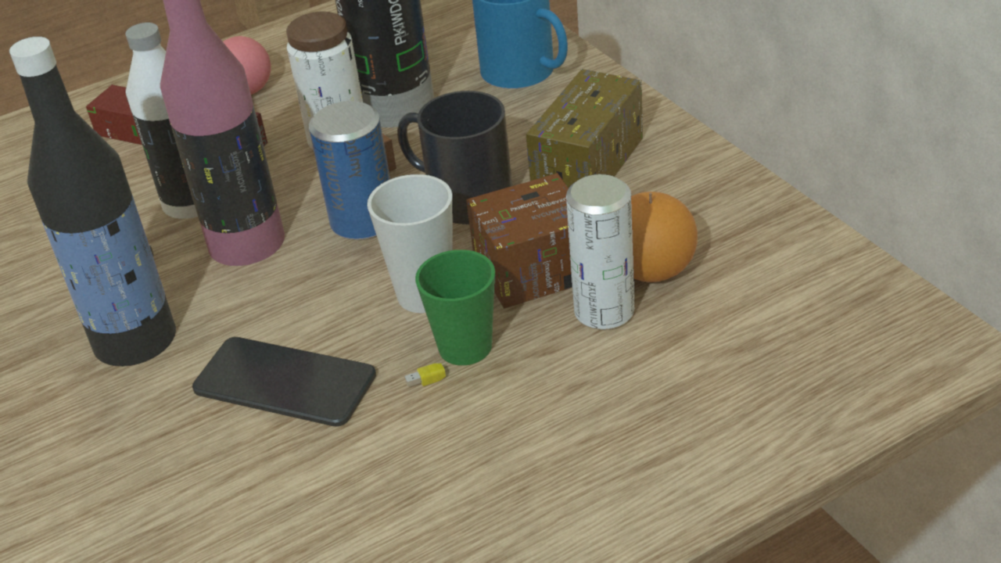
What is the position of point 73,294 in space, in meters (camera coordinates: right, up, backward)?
(-0.366, -0.011, -1.130)

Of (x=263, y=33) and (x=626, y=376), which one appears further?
(x=263, y=33)

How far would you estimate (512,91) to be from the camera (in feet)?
4.800

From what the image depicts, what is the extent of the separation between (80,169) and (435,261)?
29.6 cm

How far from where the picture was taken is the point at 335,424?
42.73 inches

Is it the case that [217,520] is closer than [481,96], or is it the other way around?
[217,520]

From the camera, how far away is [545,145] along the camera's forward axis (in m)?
1.265

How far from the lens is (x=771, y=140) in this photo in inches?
63.16

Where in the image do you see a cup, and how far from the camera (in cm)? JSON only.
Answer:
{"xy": [414, 237], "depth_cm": 112.2}

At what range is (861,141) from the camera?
145.5 cm

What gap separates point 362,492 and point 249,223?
1.074 ft

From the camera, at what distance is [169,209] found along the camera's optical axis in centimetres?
133.1

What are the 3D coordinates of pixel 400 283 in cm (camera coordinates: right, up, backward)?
(-8.8, -0.2, -116.9)

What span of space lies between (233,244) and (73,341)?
0.169 metres

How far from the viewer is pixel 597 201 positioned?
107.1 centimetres

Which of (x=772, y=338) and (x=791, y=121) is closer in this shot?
(x=772, y=338)

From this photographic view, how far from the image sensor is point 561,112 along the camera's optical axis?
4.237 feet

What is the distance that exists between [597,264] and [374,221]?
0.636 feet
